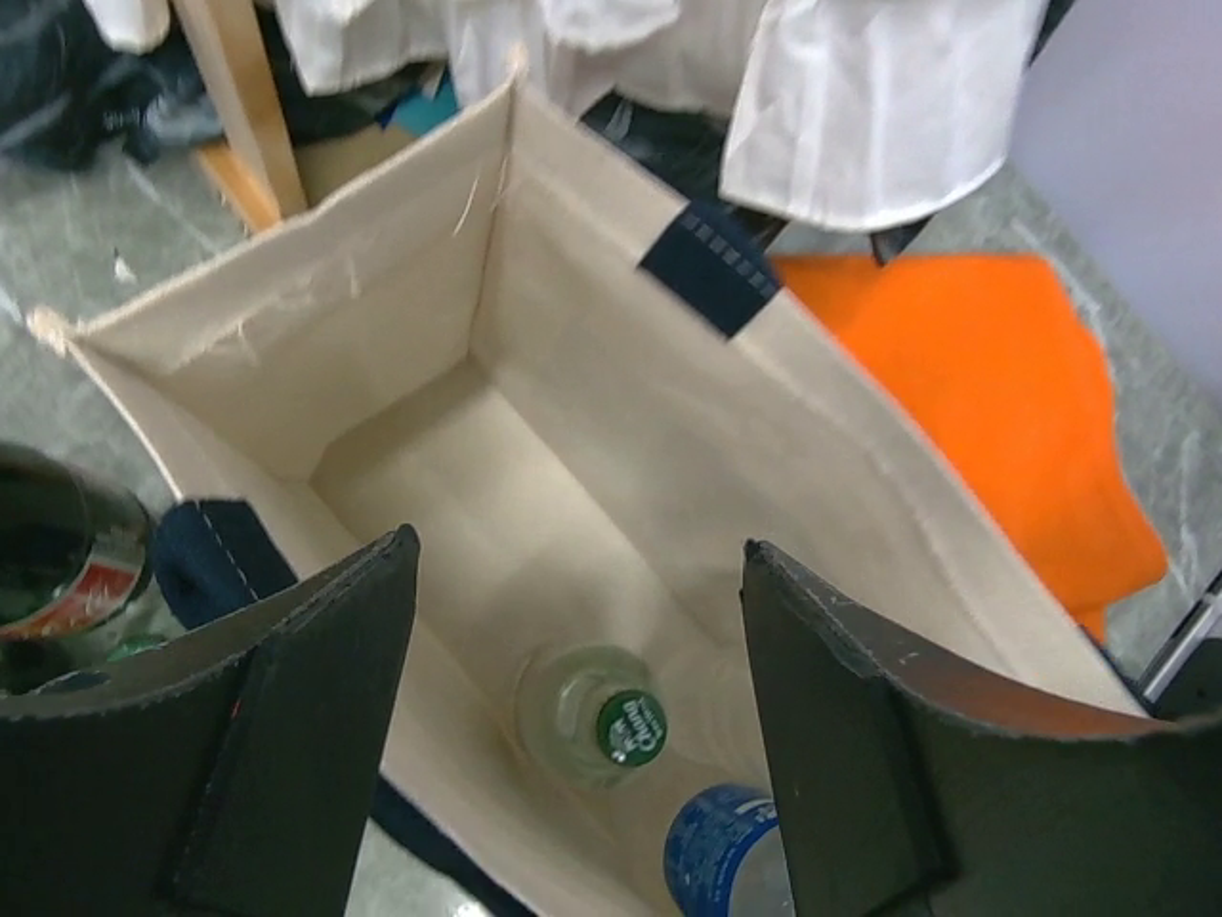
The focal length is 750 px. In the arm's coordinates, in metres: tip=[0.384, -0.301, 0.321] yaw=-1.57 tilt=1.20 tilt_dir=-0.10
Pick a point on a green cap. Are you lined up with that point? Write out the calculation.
Green cap: at (631, 726)
Where the gripper would land if lowered vertically: (471, 645)
Gap right in the image ≈ 0.048 m
Gap up in the image ≈ -0.037 m
Image right, in the arm's axes = (cos(yaw), sin(yaw)) = (cos(-1.57), sin(-1.57)) = (0.001, -1.000)
Image up, in the arm's axes = (-sin(yaw), cos(yaw)) = (1.000, 0.001)
Move = gap right · image right + gap up · image up = 0.048 · (0.001, -1.000) + (-0.037) · (1.000, 0.001) = (-0.037, -0.048) m
Target = tip + move = (0.384, -0.301) + (-0.037, -0.048) = (0.347, -0.349) m
Distance to move = √((-0.037)² + (-0.048)²) = 0.061 m
Lined up (within 0.02 m)? 0.061 ≥ 0.02, so no
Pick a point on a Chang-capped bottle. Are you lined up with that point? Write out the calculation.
Chang-capped bottle: at (587, 707)
Where the gripper would land if lowered vertically: (471, 645)
Gap right in the image ≈ 0.034 m
Gap up in the image ≈ -0.031 m
Image right, in the arm's axes = (cos(yaw), sin(yaw)) = (cos(-1.57), sin(-1.57)) = (0.001, -1.000)
Image up, in the arm's axes = (-sin(yaw), cos(yaw)) = (1.000, 0.001)
Move = gap right · image right + gap up · image up = 0.034 · (0.001, -1.000) + (-0.031) · (1.000, 0.001) = (-0.031, -0.034) m
Target = tip + move = (0.384, -0.301) + (-0.031, -0.034) = (0.353, -0.335) m
Distance to move = √((-0.031)² + (-0.034)²) = 0.046 m
Lined up (within 0.02 m)? 0.046 ≥ 0.02, so no
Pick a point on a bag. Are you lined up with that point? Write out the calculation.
Bag: at (510, 352)
Where the gripper would land if lowered vertically: (471, 645)
Gap right in the image ≈ 0.005 m
Gap up in the image ≈ 0.149 m
Image right, in the arm's axes = (cos(yaw), sin(yaw)) = (cos(-1.57), sin(-1.57)) = (0.001, -1.000)
Image up, in the arm's axes = (-sin(yaw), cos(yaw)) = (1.000, 0.001)
Move = gap right · image right + gap up · image up = 0.005 · (0.001, -1.000) + 0.149 · (1.000, 0.001) = (0.149, -0.005) m
Target = tip + move = (0.384, -0.301) + (0.149, -0.005) = (0.533, -0.306) m
Distance to move = √(0.149² + (-0.005)²) = 0.149 m
Lined up (within 0.02 m)? 0.149 ≥ 0.02, so no
